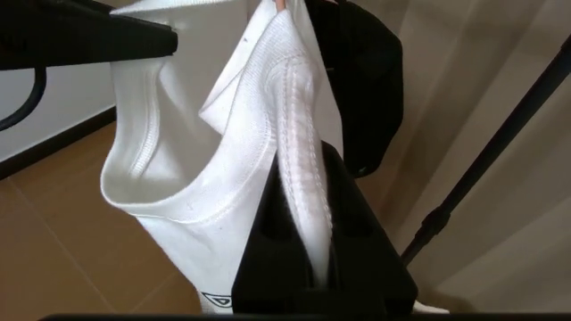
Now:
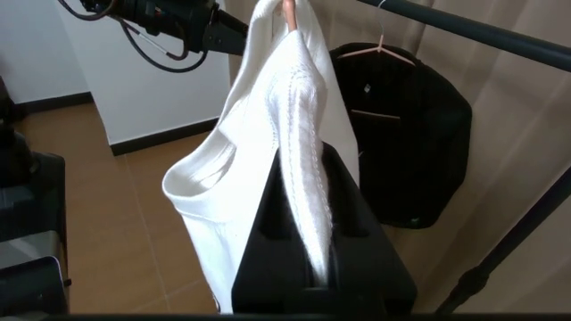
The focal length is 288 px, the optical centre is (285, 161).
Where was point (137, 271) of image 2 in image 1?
[78, 307]
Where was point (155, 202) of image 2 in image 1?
[73, 223]
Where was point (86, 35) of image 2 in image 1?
out of view
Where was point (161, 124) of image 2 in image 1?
[46, 128]
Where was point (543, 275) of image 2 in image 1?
[478, 185]
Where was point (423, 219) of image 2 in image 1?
[368, 167]
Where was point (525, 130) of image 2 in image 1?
[450, 54]
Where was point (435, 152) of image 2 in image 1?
[373, 96]
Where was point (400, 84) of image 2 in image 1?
[324, 27]
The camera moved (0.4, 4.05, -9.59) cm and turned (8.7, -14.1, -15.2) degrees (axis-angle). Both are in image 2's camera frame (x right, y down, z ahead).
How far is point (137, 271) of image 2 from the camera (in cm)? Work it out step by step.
Match in image 1: (78, 307)
Lens distortion: small
With the camera's turn undone = (78, 307) rotated by (-8.7, 14.1, 15.2) degrees = (128, 291)
Disparity in y = 291 - 271 = 20 px
Pixels from centre = 291 - 161 = 130 px
Depth = (focal length * move down - pixels from centre * move ahead) / disparity = (288 * 4.05 - 130 * (-9.59)) / 20 = (1166.4 - (-1246.7)) / 20 = 2413.1 / 20 = 120.7 cm
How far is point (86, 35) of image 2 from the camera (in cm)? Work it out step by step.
Match in image 1: out of view, so can't triangulate
Estimated depth ~ 137.3 cm
